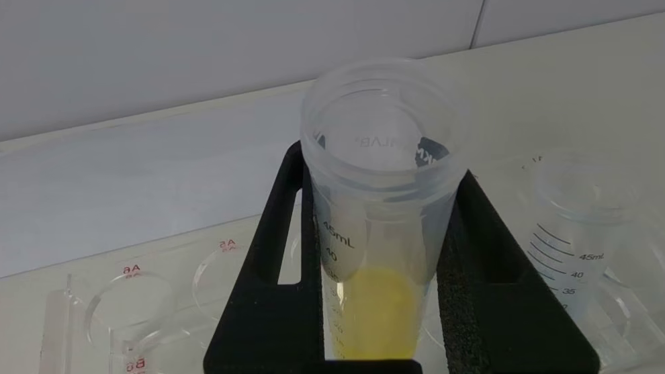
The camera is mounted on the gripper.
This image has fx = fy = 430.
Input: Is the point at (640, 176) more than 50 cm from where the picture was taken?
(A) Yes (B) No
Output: B
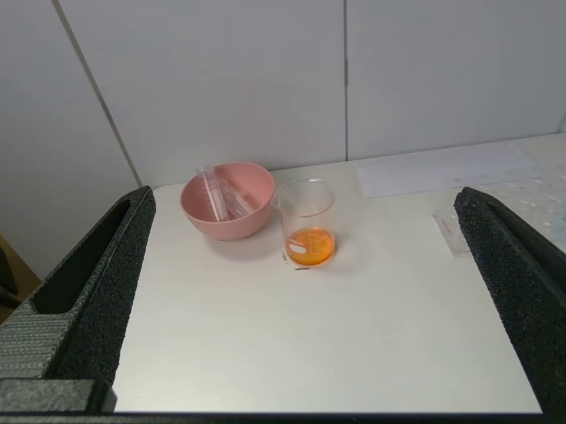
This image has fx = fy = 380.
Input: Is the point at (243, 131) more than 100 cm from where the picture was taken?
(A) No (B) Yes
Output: A
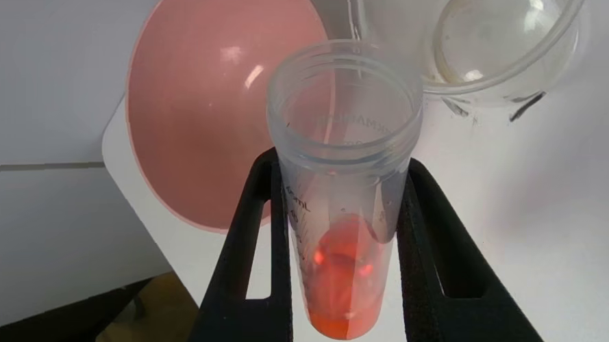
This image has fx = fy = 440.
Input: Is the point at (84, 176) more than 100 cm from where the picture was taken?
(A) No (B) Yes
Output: A
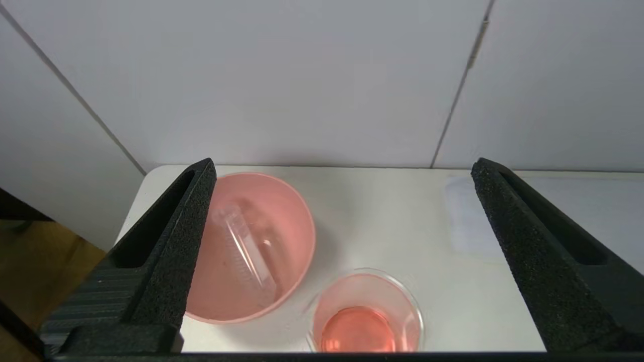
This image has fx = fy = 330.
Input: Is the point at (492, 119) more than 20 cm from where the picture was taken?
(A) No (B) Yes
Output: B
